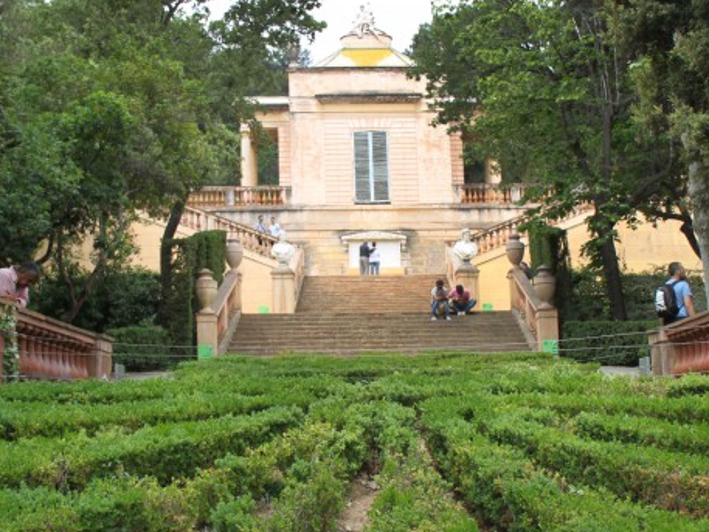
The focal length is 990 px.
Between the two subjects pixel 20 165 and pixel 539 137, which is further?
pixel 539 137

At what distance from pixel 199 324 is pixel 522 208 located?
16.4 metres

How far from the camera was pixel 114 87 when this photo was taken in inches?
832

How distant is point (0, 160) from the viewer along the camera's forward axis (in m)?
12.9

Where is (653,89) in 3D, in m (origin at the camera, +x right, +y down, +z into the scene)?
(4.45, -2.62, 14.73)

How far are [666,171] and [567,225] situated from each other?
8.88 m

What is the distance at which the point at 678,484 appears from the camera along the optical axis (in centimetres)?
450

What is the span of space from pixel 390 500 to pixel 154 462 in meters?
1.40

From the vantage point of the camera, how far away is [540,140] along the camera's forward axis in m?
21.5

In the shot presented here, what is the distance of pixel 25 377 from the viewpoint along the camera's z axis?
11.4 meters

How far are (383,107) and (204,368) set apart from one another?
2392cm

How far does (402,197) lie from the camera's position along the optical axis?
3477 cm

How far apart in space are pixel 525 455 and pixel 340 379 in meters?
4.84

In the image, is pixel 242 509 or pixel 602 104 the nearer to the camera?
pixel 242 509

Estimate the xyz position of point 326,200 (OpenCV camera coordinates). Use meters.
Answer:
(-0.97, -2.27, 34.64)

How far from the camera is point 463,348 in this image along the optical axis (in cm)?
2061

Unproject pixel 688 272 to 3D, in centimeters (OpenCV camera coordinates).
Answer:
(876, 17, 2585)

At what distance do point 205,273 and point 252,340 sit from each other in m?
1.80

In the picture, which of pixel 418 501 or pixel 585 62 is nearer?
pixel 418 501

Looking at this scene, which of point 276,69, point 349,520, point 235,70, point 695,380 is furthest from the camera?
point 276,69

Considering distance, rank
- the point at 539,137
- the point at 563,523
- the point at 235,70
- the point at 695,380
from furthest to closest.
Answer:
the point at 235,70 → the point at 539,137 → the point at 695,380 → the point at 563,523

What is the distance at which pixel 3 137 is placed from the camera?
43.3ft

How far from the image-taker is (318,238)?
3424 centimetres
